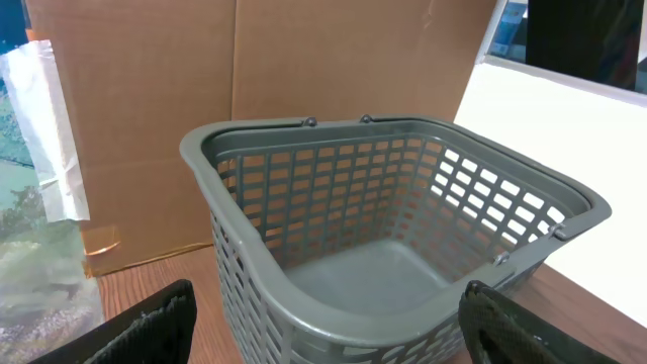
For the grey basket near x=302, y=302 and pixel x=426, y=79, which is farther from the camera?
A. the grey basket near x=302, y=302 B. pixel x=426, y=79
B.
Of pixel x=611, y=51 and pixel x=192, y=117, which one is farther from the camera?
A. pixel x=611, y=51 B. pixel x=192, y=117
A.
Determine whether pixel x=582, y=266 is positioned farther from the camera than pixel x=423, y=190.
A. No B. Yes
B.
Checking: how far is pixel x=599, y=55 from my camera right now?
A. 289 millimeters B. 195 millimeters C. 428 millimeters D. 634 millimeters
D.
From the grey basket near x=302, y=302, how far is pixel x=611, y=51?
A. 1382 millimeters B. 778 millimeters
B.
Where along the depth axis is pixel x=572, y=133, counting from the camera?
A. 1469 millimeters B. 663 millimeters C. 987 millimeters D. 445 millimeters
B.
